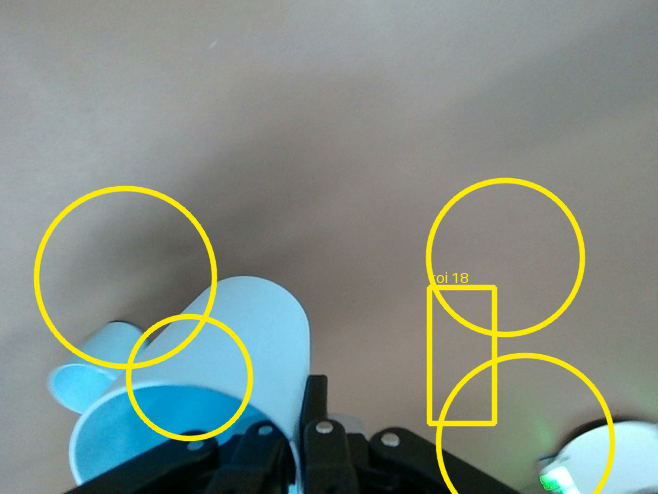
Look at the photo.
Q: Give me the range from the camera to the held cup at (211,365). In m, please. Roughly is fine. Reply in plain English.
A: Relative to the camera, the held cup at (211,365) sits at a depth of 0.12 m.
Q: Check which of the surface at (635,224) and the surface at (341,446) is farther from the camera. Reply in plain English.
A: Of the surface at (635,224) and the surface at (341,446), the one with the larger depth is the surface at (635,224).
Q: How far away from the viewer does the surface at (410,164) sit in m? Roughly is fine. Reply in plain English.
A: The z-distance from the camera to the surface at (410,164) is 0.38 m.
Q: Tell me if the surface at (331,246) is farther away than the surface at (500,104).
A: Yep
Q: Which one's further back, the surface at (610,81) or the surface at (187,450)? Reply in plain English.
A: Between the surface at (610,81) and the surface at (187,450), the one lying at greater depth is the surface at (610,81).
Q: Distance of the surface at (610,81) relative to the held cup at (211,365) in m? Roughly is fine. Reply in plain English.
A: The distance from the held cup at (211,365) to the surface at (610,81) is 0.40 m.
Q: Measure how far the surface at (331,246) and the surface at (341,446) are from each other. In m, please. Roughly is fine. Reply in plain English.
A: The distance separating the surface at (331,246) and the surface at (341,446) is roughly 0.32 m.
